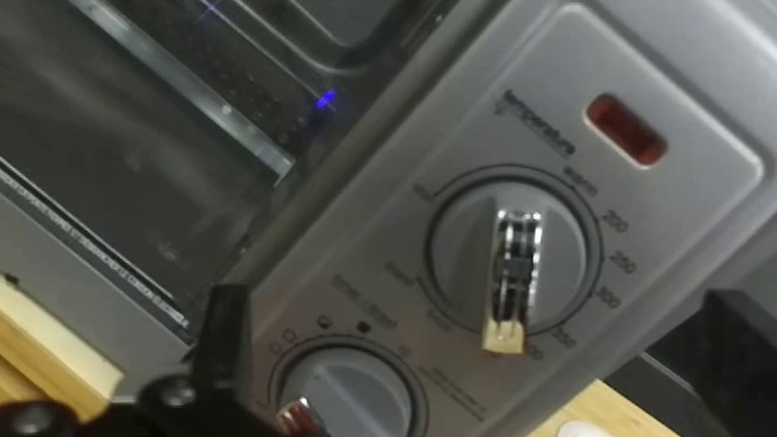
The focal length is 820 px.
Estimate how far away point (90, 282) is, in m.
0.224
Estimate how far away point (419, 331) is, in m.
0.207
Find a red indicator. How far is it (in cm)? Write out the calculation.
Position in the image: (613, 118)
Opposite edges: (593, 100), (659, 159)
Apparent size = √((659 − 593)² + (159 − 100)²) = 89 px
Physical size ≈ 2.0 cm
Distance from the camera = focal length × physical size ÷ apparent size = 820 × 2.0 ÷ 89 = 18.4 cm
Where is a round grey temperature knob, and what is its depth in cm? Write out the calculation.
Position in the image: (509, 254)
Opposite edges: (451, 202), (564, 315)
Apparent size = √((564 − 451)² + (315 − 202)²) = 160 px
Physical size ≈ 3.8 cm
Distance from the camera = focal length × physical size ÷ apparent size = 820 × 3.8 ÷ 160 = 19.5 cm
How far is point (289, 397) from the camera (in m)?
0.215
